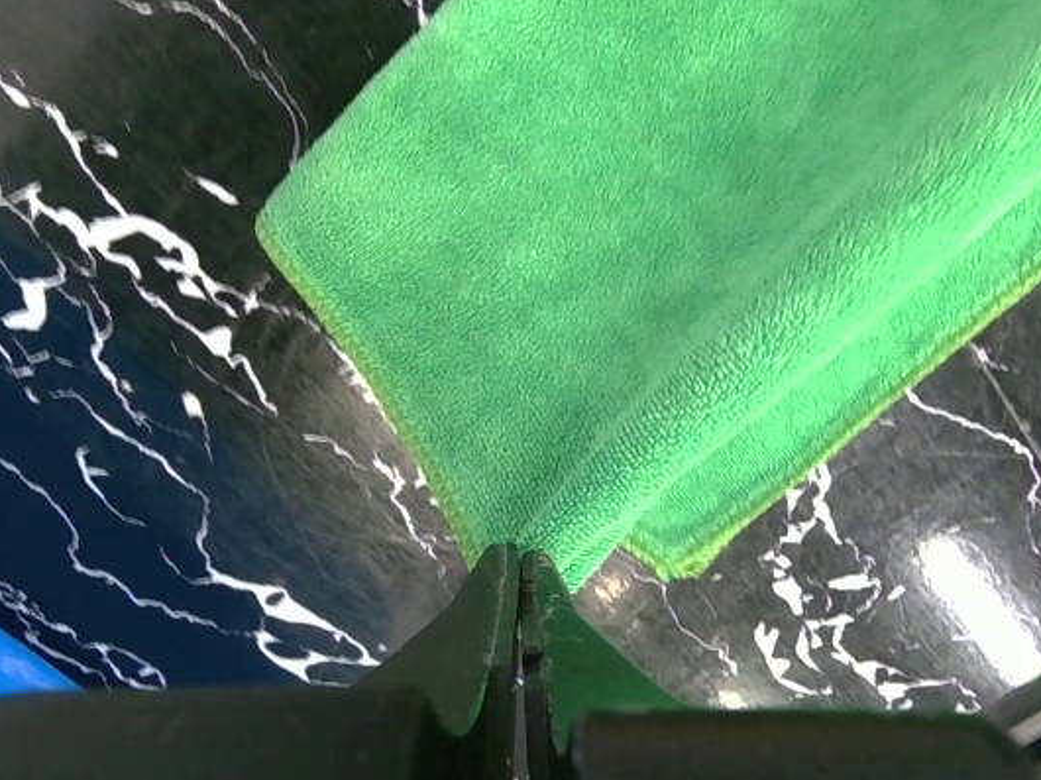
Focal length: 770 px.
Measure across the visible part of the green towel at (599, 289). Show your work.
Physical span: about 19.0 cm
Opposite edges: (299, 289), (1026, 289)
Apparent span = 1026 - 299 = 727 px
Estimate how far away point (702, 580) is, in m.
0.24
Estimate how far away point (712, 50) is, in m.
0.17
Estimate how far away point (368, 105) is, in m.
0.18
